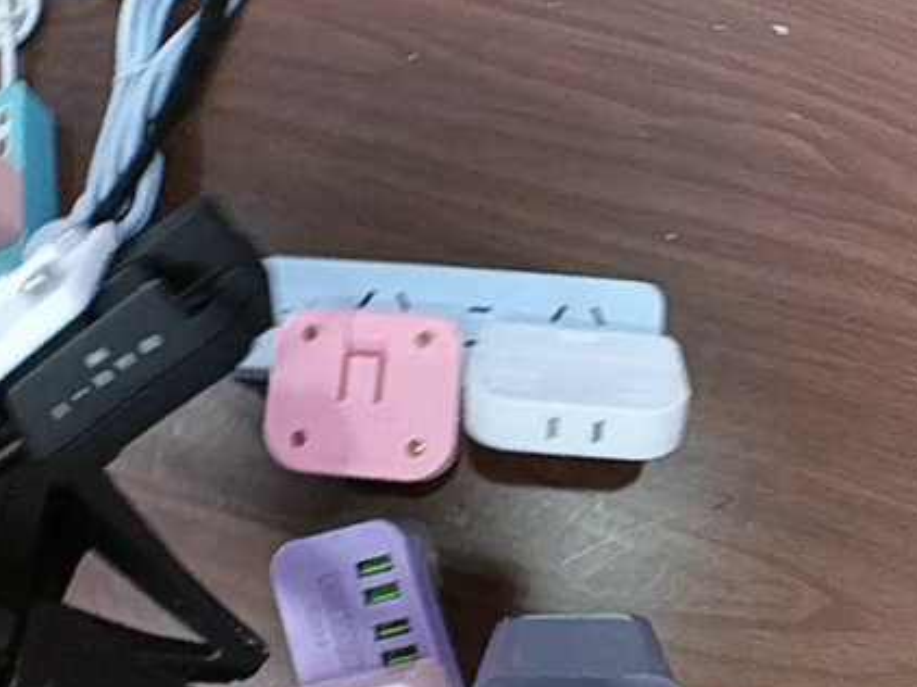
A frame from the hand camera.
Q: Suppose the pink adapter at pixel (366,381) leans over sideways onto the white plug at pixel (550,392). Which side of the pink adapter at pixel (366,381) should be propped, left or right, camera's view?
A: right
Q: Would pulling the white plug at pixel (550,392) toward the pink adapter at pixel (366,381) mean dragging it to the left in the image?
A: yes
